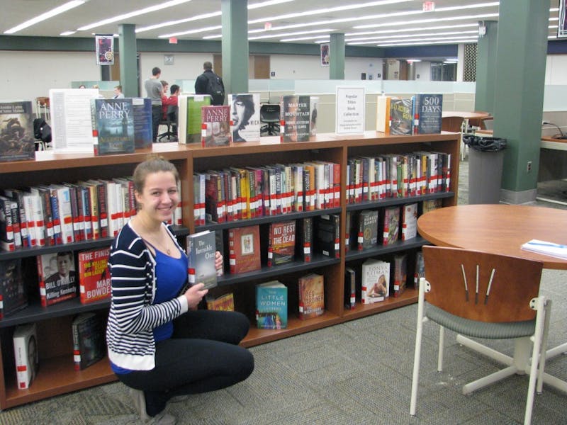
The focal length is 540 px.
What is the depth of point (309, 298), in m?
3.199
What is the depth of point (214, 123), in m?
2.732
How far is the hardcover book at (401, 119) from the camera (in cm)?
338.5
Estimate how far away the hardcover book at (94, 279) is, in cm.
247.7
